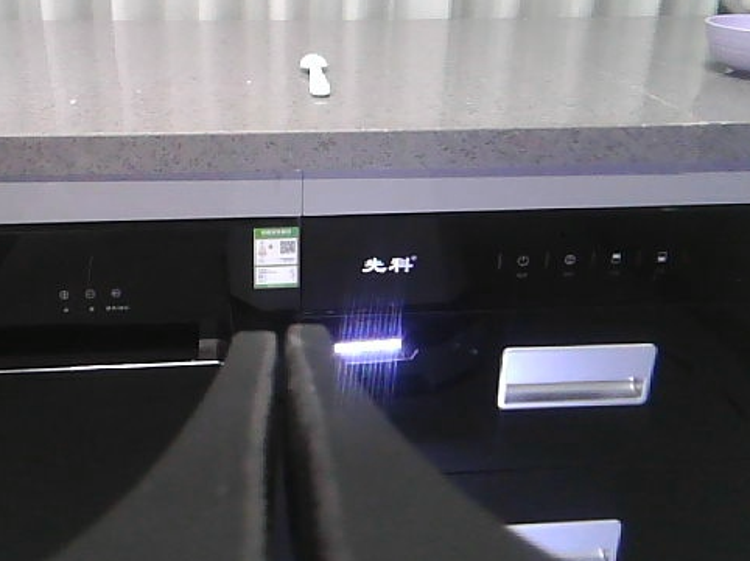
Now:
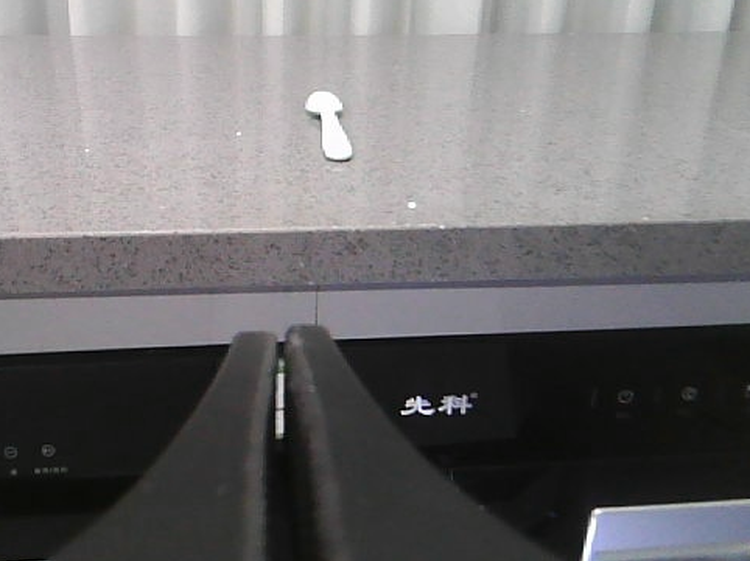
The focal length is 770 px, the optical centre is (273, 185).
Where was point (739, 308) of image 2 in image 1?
[601, 194]
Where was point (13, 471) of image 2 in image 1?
[91, 308]
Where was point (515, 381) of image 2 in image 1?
[443, 247]
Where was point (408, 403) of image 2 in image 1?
[367, 263]
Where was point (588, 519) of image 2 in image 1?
[501, 357]
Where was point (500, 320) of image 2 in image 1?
[430, 201]
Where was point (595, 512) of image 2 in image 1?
[506, 350]
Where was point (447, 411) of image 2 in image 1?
[395, 269]
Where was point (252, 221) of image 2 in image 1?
[257, 127]
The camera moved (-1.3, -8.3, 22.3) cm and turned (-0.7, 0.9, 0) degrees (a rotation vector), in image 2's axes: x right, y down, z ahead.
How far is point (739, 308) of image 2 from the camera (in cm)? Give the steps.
In image 1: (601, 194)
Lens distortion: small
Corrected for the turn = (601, 194) rotated by (0.7, -0.9, 0) degrees = (587, 185)
Parallax in x = 587 - 739 = -152 px
Pixels from centre = 587 - 273 = 314 px
Depth = (focal length · move right - pixels from centre · move ahead) / parallax = (770 · (-1.3) - 314 · 22.3) / (-152) = (-1001 - 7002.2) / (-152) = -8003.2 / (-152) = 52.7 cm
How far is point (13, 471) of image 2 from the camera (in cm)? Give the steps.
In image 1: (91, 308)
Lens distortion: small
Corrected for the turn = (91, 308) rotated by (0.7, -0.9, 0) degrees = (79, 299)
Parallax in y = 299 - 471 = -172 px
Pixels from centre = 299 - 185 = 114 px
Depth = (focal length · move down - pixels from centre · move ahead) / parallax = (770 · (-8.3) - 114 · 22.3) / (-172) = (-6391 - 2542.2) / (-172) = -8933.2 / (-172) = 51.9 cm
